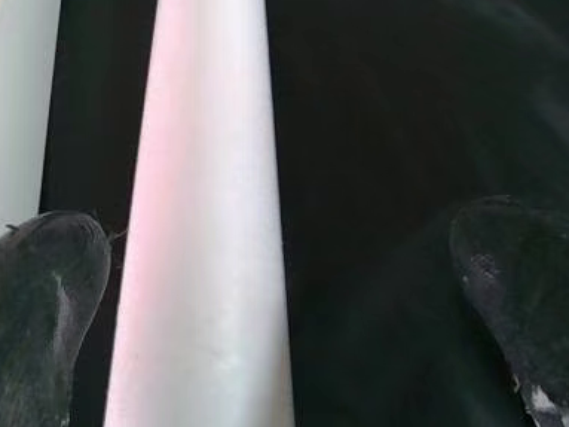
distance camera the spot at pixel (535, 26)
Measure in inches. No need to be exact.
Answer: The distance between the lens and the spot at pixel (535, 26) is 6 inches.
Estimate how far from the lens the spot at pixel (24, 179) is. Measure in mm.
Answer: The distance between the lens and the spot at pixel (24, 179) is 146 millimeters.
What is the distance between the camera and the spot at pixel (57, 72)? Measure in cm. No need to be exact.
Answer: The spot at pixel (57, 72) has a depth from the camera of 17 centimeters.
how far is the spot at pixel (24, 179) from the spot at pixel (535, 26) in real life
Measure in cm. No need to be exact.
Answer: Measured in 3D, the distance from the spot at pixel (535, 26) to the spot at pixel (24, 179) is 13 centimeters.
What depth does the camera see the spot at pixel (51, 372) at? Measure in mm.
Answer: The spot at pixel (51, 372) is at a depth of 71 millimeters.
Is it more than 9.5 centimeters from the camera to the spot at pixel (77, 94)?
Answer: Yep.
